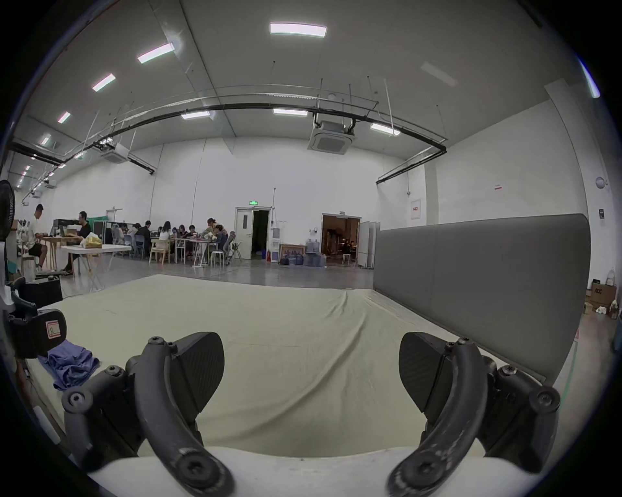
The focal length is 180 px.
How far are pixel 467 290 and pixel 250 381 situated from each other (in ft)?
2.809

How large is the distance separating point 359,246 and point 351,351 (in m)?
7.082

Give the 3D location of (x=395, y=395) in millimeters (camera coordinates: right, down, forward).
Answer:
(216, 376, 339)

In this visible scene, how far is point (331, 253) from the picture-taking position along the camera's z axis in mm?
8491

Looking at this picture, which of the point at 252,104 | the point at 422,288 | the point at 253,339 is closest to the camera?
the point at 253,339

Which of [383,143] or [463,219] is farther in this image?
[383,143]

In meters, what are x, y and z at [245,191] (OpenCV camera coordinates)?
(-2.649, -2.343, 6.948)

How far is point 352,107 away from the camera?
4453mm

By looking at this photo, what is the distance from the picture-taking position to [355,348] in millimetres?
605

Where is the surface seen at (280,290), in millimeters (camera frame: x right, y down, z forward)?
(-233, 313, 1351)

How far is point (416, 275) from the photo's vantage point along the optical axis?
95.1 centimetres

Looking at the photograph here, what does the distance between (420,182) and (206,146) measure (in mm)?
9714

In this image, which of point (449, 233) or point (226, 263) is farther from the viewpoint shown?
point (226, 263)

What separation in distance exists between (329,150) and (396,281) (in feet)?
13.951

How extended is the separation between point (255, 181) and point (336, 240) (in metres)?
4.398

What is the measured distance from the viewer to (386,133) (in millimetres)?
5871

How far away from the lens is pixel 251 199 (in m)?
7.008

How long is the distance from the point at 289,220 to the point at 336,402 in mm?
7168

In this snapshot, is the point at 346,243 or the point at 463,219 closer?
the point at 463,219

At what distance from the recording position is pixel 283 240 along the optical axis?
728.6 centimetres

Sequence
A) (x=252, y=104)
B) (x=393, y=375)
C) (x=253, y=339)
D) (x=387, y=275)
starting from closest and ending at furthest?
(x=393, y=375) → (x=253, y=339) → (x=387, y=275) → (x=252, y=104)

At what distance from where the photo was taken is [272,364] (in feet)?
1.600

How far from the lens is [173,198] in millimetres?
6428
